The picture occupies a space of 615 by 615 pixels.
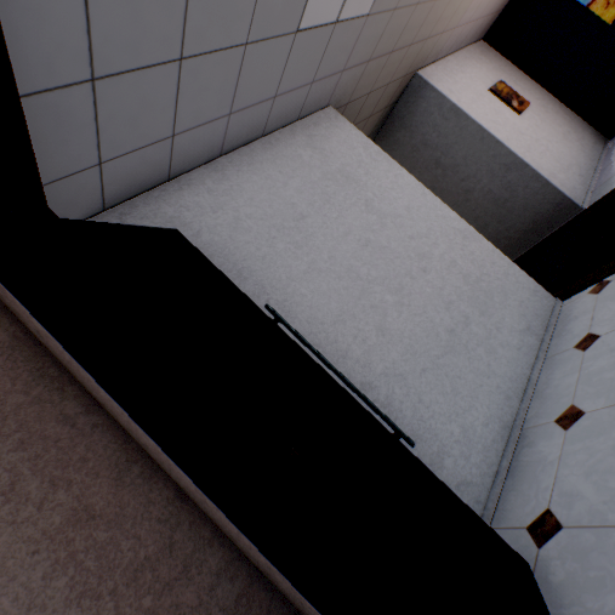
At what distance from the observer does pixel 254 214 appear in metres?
2.85

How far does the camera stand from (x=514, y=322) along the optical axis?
3.33 meters

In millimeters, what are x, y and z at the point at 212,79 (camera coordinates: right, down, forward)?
(-566, -1379, 2257)

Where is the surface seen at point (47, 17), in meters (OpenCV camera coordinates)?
(-0.94, -1.06, 1.36)

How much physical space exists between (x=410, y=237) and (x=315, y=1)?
1882 mm

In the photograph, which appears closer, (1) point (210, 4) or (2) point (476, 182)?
(1) point (210, 4)

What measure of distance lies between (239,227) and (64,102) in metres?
1.27

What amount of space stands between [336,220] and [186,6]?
1750 millimetres

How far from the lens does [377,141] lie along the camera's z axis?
248 inches

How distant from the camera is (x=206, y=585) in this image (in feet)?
4.76

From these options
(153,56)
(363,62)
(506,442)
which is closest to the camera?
(153,56)

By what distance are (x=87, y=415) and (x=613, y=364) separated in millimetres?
2951

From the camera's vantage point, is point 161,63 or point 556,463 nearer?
point 161,63

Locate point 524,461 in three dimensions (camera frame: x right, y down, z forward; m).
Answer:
(1.38, 0.97, 2.52)

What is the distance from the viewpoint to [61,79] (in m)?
1.57

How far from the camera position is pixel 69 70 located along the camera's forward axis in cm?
157

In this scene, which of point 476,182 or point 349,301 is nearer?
point 349,301

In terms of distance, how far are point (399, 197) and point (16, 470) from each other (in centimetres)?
329

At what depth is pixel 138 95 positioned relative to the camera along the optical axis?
1932 millimetres

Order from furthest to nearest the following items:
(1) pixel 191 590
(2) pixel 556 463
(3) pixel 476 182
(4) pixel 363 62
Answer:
1. (3) pixel 476 182
2. (4) pixel 363 62
3. (2) pixel 556 463
4. (1) pixel 191 590

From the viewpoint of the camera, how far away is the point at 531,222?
5623 mm

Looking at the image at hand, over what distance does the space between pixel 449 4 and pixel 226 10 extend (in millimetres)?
3797

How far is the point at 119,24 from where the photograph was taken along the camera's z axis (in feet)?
5.17
